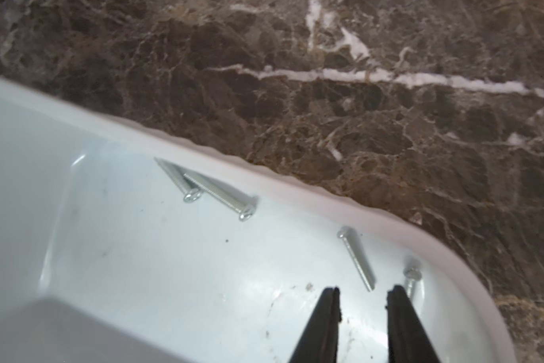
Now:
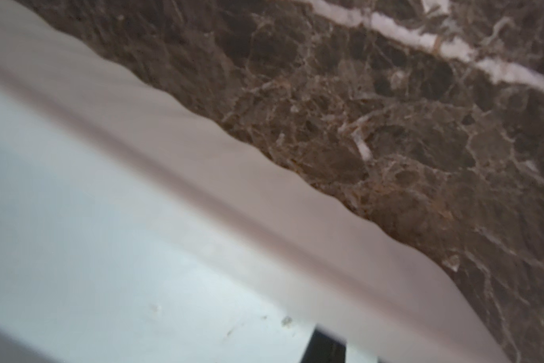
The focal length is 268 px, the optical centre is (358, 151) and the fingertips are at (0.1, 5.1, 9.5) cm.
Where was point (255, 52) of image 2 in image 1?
[259, 112]
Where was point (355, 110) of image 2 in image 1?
[325, 130]
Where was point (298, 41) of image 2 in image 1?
[282, 98]
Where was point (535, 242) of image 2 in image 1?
[473, 189]
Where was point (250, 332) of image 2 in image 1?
[286, 301]
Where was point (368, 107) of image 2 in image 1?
[333, 126]
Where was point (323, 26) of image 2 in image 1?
[295, 85]
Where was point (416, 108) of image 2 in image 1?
[363, 118]
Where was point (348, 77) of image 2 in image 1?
[317, 111]
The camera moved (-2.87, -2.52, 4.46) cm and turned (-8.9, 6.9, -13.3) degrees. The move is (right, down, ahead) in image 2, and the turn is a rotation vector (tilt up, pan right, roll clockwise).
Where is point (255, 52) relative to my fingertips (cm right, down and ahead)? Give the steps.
Match in image 1: (259, 112)
Lens distortion: small
Without the rotation = (259, 112) rotated by (8.9, -6.9, 13.3) degrees = (233, 37)
Shift in x = 233 - 255 = -22 px
Pixels from centre = 233 - 358 = -125 px
Depth = (focal length * move right - pixels from centre * move ahead) / shift = (268 * (-2.87) - (-125) * 4.46) / (-22) = (-769.16 - (-557.5)) / (-22) = -211.66 / (-22) = 9.6 cm
Right of the camera: about -3.7 cm
Down from the camera: about -3.3 cm
Offset = (right, down, depth) - fingertips = (-3.7, -3.3, 9.6) - (0.1, 5.1, 9.5) = (-3.8, -8.4, 0.1) cm
Would the fingertips close on that exact spot? no
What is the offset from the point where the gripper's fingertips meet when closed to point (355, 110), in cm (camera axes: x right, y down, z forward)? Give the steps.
Match in image 1: (325, 130)
Lens distortion: small
Without the rotation = (325, 130) rotated by (8.9, -6.9, 13.3) degrees = (301, 75)
Shift in x = 301 - 355 = -54 px
Pixels from centre = 301 - 358 = -57 px
Depth = (focal length * move right - pixels from centre * move ahead) / shift = (268 * (-2.87) - (-57) * 4.46) / (-54) = (-769.16 - (-254.22)) / (-54) = -514.94 / (-54) = 9.5 cm
Right of the camera = (x - centre x) * depth / focal length = (355 - 358) * 9.5 / 268 = -0.1 cm
Down from the camera = (y - centre y) * depth / focal length = (110 - 151) * 9.5 / 268 = -1.5 cm
Offset = (right, down, depth) - fingertips = (-0.1, -1.5, 9.5) - (0.1, 5.1, 9.5) = (-0.2, -6.6, 0.0) cm
Would the fingertips close on that exact spot? no
